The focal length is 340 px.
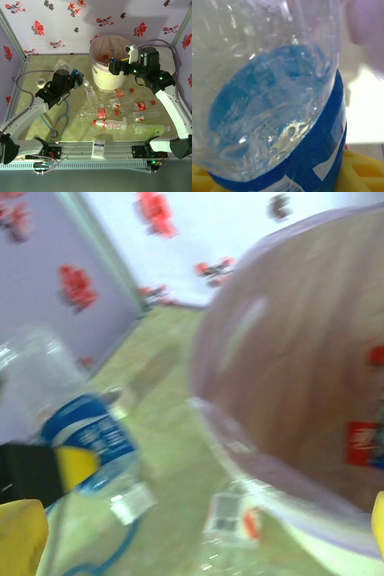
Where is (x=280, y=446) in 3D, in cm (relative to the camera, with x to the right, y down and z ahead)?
(10.7, 7.5, 40.2)

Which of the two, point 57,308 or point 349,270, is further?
point 57,308

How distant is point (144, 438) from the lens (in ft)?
2.035

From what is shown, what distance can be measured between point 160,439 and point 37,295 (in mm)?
436

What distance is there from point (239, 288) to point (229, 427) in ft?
0.466

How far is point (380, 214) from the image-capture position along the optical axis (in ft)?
0.879

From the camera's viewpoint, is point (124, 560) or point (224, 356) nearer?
point (224, 356)

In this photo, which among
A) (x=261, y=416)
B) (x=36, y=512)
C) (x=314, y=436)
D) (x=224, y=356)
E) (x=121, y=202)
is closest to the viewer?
(x=36, y=512)

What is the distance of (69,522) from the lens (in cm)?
57.2

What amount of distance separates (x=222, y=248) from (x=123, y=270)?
0.336m

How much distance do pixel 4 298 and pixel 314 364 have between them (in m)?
0.638

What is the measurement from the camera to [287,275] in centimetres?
30.6

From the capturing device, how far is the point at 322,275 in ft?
1.022

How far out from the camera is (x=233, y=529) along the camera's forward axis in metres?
0.397

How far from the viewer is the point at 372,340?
0.359 metres

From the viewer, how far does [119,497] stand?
0.300 metres

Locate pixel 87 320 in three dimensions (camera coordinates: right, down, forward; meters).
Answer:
(-0.263, -0.161, 0.855)

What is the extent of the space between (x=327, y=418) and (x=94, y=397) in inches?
11.92

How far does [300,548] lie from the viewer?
40.9 cm

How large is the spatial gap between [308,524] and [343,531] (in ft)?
0.062

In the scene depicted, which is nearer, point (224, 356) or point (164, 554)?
point (224, 356)

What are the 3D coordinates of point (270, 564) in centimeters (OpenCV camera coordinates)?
(9.7, 22.2, 41.2)

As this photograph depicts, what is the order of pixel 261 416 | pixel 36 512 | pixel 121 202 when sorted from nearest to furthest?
pixel 36 512
pixel 261 416
pixel 121 202
